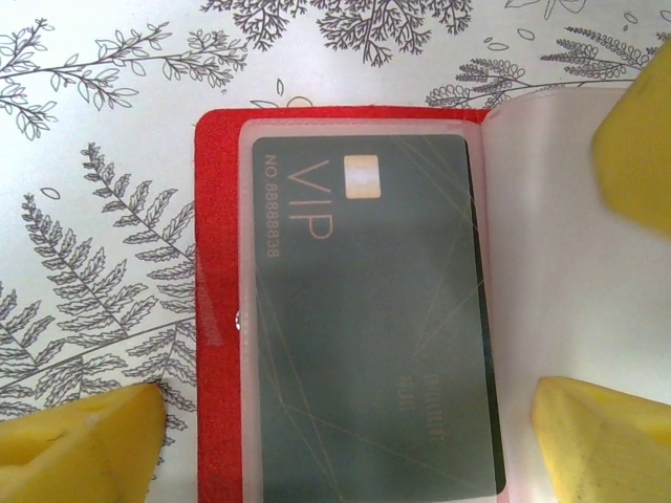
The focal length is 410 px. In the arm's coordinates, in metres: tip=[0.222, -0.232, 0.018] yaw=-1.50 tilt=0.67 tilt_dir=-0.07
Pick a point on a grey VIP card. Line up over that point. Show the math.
Grey VIP card: at (379, 395)
Where the gripper would land: (346, 401)
Offset right in the picture ≈ 0.006 m
Offset up in the picture ≈ 0.002 m
Picture right, in the arm's axes = (cos(yaw), sin(yaw)) = (cos(-1.50), sin(-1.50)) = (0.071, -0.997)
Picture up, in the arm's axes = (-sin(yaw), cos(yaw)) = (0.997, 0.071)
Move = offset right * picture right + offset up * picture up = 0.006 * (0.071, -0.997) + 0.002 * (0.997, 0.071) = (0.002, -0.006) m
New position = tip + move = (0.222, -0.232) + (0.002, -0.006) = (0.224, -0.238) m
Distance to move = sqrt(0.002^2 + (-0.006)^2) = 0.006 m
Lined up already (within 0.02 m)? 0.006 < 0.02, so yes
